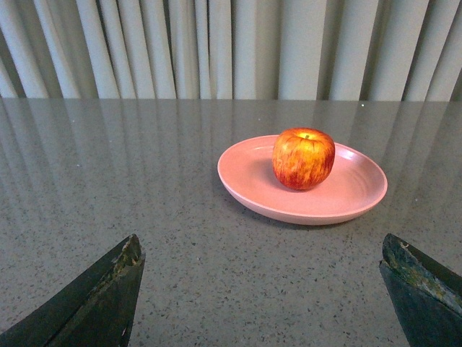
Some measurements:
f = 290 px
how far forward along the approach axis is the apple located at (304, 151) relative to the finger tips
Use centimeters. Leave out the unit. 19.6
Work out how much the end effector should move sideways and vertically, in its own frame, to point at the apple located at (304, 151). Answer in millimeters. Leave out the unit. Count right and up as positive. [68, -57]
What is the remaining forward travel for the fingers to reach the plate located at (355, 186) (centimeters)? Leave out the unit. 21.3
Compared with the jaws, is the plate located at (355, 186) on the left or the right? right
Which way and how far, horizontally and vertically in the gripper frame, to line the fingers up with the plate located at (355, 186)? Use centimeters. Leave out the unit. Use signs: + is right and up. [14.0, -11.0]
